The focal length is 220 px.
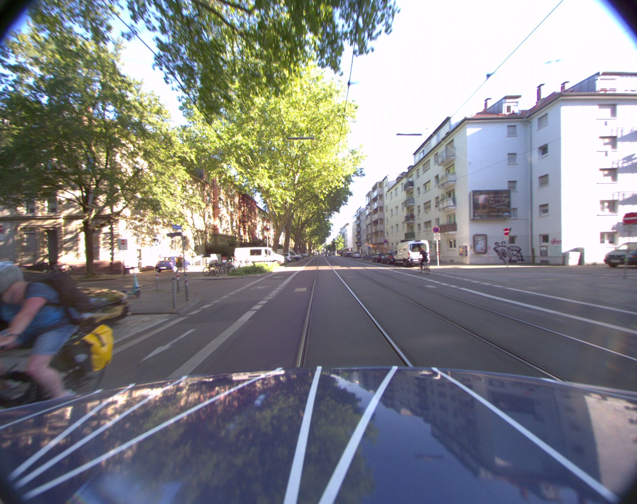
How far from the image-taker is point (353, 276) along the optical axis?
46.8ft

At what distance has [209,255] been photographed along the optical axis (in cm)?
3257

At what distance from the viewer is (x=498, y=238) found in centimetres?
2215

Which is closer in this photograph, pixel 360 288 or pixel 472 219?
pixel 360 288

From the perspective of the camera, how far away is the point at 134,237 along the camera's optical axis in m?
20.8

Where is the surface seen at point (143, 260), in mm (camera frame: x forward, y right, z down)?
(21957, -17338, 557)

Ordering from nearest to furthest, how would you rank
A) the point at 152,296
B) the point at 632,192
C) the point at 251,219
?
1. the point at 152,296
2. the point at 632,192
3. the point at 251,219

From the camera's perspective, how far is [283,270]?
2140 centimetres

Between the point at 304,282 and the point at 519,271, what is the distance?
15.2 metres

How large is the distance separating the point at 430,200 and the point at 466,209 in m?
7.86

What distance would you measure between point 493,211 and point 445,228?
448 cm

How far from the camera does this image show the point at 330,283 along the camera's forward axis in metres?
11.6

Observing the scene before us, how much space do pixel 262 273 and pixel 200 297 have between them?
8.94 meters

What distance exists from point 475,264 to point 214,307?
23.9 m

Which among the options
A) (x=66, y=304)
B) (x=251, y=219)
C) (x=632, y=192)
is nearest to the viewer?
(x=66, y=304)

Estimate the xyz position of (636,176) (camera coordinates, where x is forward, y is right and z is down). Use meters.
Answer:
(19.09, 26.99, -6.64)

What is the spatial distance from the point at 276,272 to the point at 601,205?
28.9 m

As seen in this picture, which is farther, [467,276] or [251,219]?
[251,219]

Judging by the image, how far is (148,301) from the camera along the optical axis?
348 inches

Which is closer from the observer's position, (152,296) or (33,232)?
(152,296)

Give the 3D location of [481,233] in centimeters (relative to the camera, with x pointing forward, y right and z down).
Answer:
(2212, 1597, -211)

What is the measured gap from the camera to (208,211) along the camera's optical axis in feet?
113

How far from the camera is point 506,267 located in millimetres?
19426
